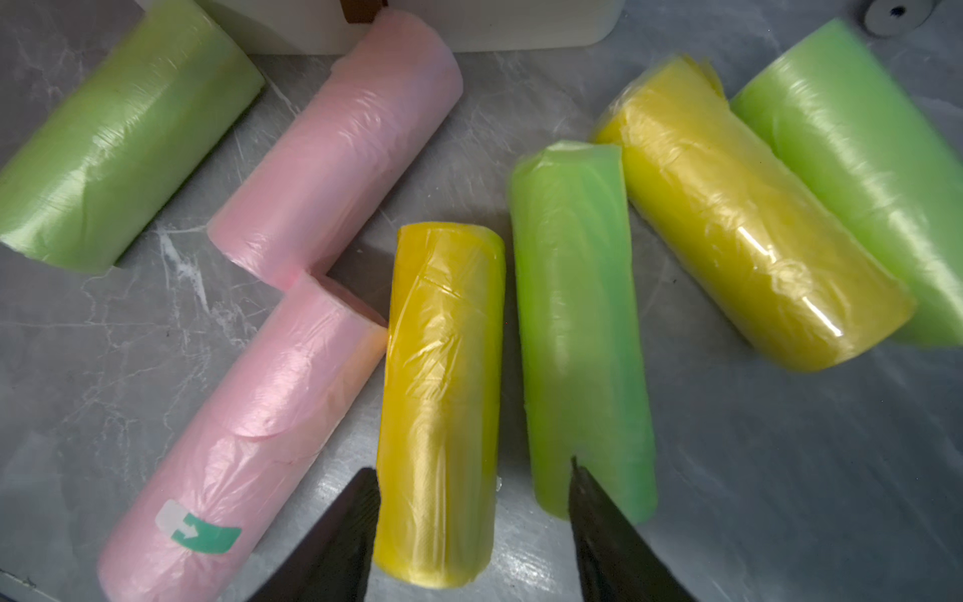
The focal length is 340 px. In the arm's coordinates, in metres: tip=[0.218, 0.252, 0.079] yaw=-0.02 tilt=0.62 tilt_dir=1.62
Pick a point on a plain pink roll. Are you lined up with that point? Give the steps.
Plain pink roll: at (334, 151)
Where the gripper would land if it went straight down: (477, 451)
Offset right in the picture ≈ -0.062 m
Offset up in the picture ≈ 0.114 m
Picture right, in the arm's axes = (cos(yaw), sin(yaw)) = (cos(-0.02), sin(-0.02)) = (1.000, -0.020)
Picture up, in the arm's axes = (-sin(yaw), cos(yaw)) = (0.020, 1.000)
Move = offset right × picture right + offset up × picture up = -0.062 × (1.000, -0.020) + 0.114 × (0.020, 1.000) = (-0.060, 0.115) m
Target = tip + move = (0.218, 0.252) + (-0.060, 0.115) = (0.158, 0.367) m
Distance to move = √((-0.060)² + 0.115²) = 0.130 m
Lined up (within 0.02 m)? 0.130 ≥ 0.02, so no
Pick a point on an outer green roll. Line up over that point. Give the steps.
Outer green roll: at (119, 141)
Where the gripper would land if it went straight down: (477, 451)
Offset right in the picture ≈ -0.168 m
Offset up in the picture ≈ 0.124 m
Picture right, in the arm's axes = (cos(yaw), sin(yaw)) = (cos(-0.02), sin(-0.02)) = (1.000, -0.020)
Picture up, in the arm's axes = (-sin(yaw), cos(yaw)) = (0.020, 1.000)
Move = offset right × picture right + offset up × picture up = -0.168 × (1.000, -0.020) + 0.124 × (0.020, 1.000) = (-0.166, 0.127) m
Target = tip + move = (0.218, 0.252) + (-0.166, 0.127) = (0.052, 0.379) m
Distance to move = √((-0.166)² + 0.127²) = 0.209 m
Lined up before moving (within 0.02 m)? 0.209 ≥ 0.02, so no
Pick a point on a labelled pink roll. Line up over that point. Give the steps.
Labelled pink roll: at (245, 417)
Where the gripper would land if it went straight down: (477, 451)
Offset right in the picture ≈ -0.086 m
Offset up in the picture ≈ 0.011 m
Picture right, in the arm's axes = (cos(yaw), sin(yaw)) = (cos(-0.02), sin(-0.02)) = (1.000, -0.020)
Picture up, in the arm's axes = (-sin(yaw), cos(yaw)) = (0.020, 1.000)
Move = offset right × picture right + offset up × picture up = -0.086 × (1.000, -0.020) + 0.011 × (0.020, 1.000) = (-0.086, 0.013) m
Target = tip + move = (0.218, 0.252) + (-0.086, 0.013) = (0.132, 0.265) m
Distance to move = √((-0.086)² + 0.013²) = 0.087 m
Lined up before moving (within 0.02 m)? 0.087 ≥ 0.02, so no
